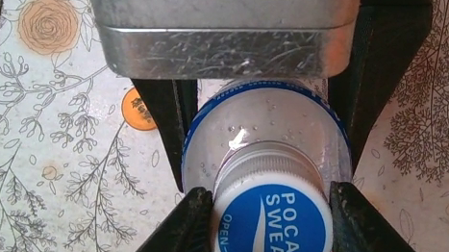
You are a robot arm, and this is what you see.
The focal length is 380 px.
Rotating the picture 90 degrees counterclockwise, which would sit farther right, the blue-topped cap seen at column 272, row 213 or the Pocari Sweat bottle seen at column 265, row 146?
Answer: The blue-topped cap.
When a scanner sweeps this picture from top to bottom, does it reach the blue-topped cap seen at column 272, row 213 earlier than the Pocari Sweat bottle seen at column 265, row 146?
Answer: No.
